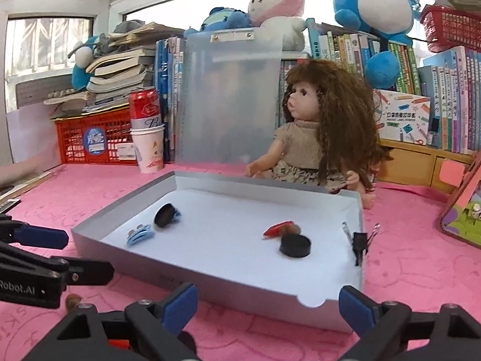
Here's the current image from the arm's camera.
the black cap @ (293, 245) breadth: 3.2cm.
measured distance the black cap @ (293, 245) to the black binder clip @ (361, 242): 7.2cm.
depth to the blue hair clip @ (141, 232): 29.7cm.
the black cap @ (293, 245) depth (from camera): 28.9cm.
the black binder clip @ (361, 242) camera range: 25.8cm.
